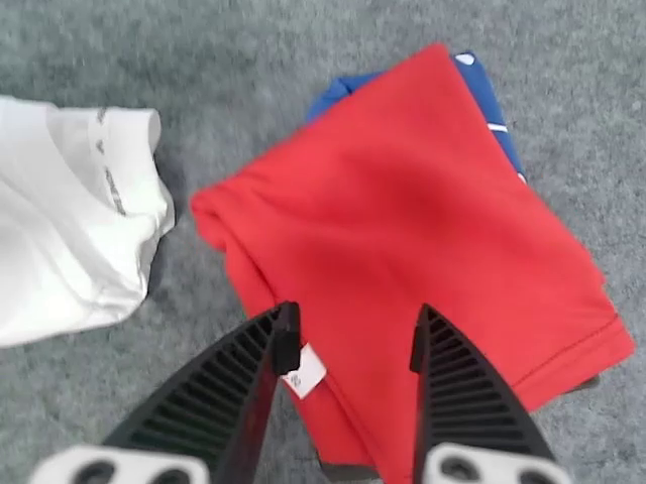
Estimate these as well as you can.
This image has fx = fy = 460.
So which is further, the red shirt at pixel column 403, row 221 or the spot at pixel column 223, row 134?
the spot at pixel column 223, row 134

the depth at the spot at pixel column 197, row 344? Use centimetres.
approximately 23.5 centimetres

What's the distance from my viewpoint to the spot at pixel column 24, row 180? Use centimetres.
approximately 20.7 centimetres

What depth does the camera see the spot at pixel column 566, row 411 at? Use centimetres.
approximately 27.2 centimetres

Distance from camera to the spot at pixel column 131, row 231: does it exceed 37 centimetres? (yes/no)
no

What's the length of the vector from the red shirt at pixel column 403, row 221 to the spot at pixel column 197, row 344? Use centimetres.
approximately 12.3 centimetres

